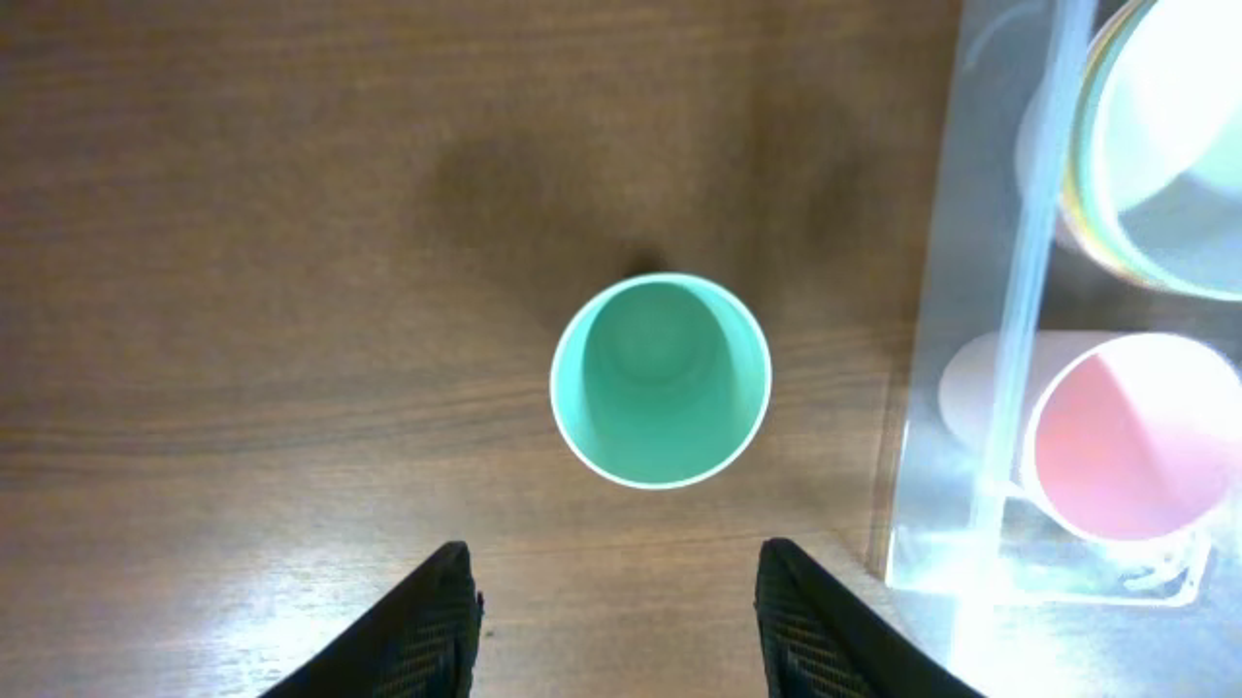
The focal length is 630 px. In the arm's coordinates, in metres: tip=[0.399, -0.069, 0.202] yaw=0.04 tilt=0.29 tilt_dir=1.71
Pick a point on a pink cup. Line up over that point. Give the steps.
Pink cup: pixel (1132, 404)
Spot straight below the gripper: (635, 348)
Error right in the picture ≈ 0.187 m
Error up in the picture ≈ -0.008 m
Picture right, in the arm's axes = (cos(yaw), sin(yaw)) = (cos(0.04), sin(0.04)) = (0.999, 0.040)
Picture up, in the arm's axes = (-sin(yaw), cos(yaw)) = (-0.040, 0.999)
Move = error right · picture right + error up · picture up = 0.187 · (0.999, 0.040) + (-0.008) · (-0.040, 0.999) = (0.187, -0.001) m
Target = tip + move = (0.399, -0.069) + (0.187, -0.001) = (0.586, -0.070) m
Length of the move = √(0.187² + (-0.001)²) = 0.187 m
Lined up to begin with (within 0.02 m)? 0.187 ≥ 0.02, so no
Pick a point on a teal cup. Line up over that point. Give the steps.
Teal cup: pixel (662, 361)
Spot straight below the gripper: (635, 348)
Error right in the picture ≈ 0.013 m
Error up in the picture ≈ -0.007 m
Picture right, in the arm's axes = (cos(yaw), sin(yaw)) = (cos(0.04), sin(0.04)) = (0.999, 0.040)
Picture up, in the arm's axes = (-sin(yaw), cos(yaw)) = (-0.040, 0.999)
Move = error right · picture right + error up · picture up = 0.013 · (0.999, 0.040) + (-0.007) · (-0.040, 0.999) = (0.013, -0.006) m
Target = tip + move = (0.399, -0.069) + (0.013, -0.006) = (0.412, -0.075) m
Length of the move = √(0.013² + (-0.006)²) = 0.014 m
Lined up to begin with (within 0.02 m)? 0.014 < 0.02, so yes
